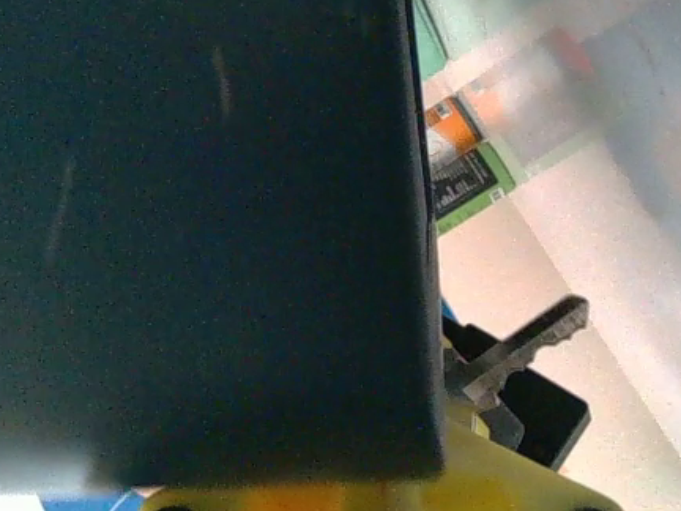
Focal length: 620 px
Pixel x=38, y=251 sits 0.061 m from the camera.
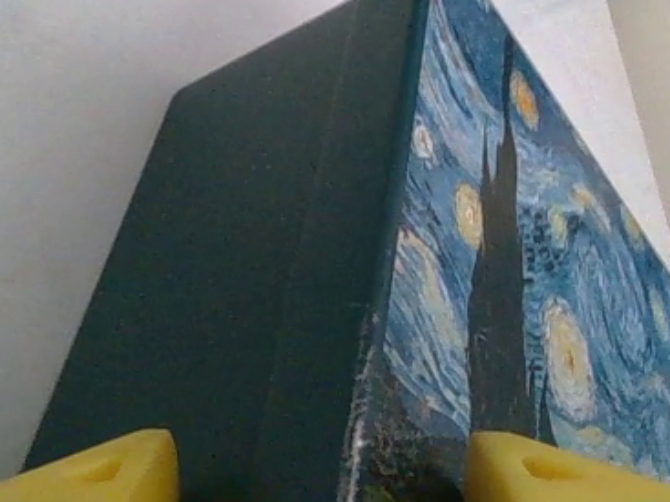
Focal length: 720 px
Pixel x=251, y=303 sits 0.109 m from the camera.
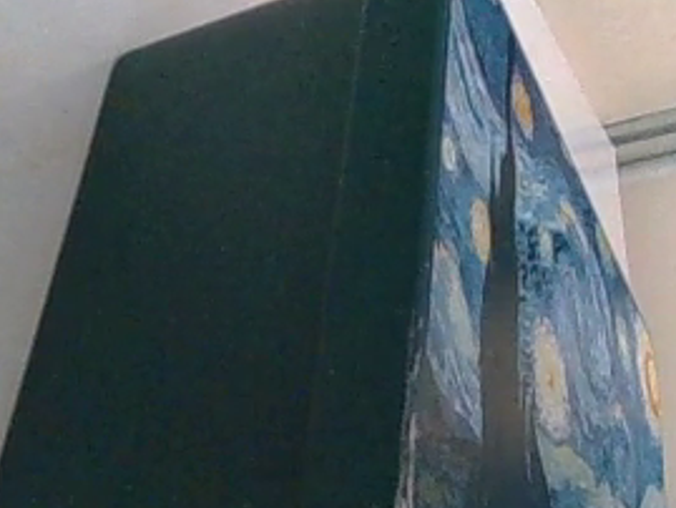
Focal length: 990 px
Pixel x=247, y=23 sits 0.196 m from the camera.
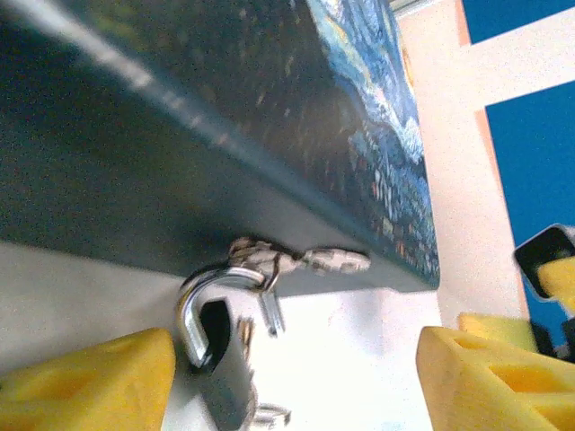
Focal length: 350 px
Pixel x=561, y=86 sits 0.543 m from the camera.
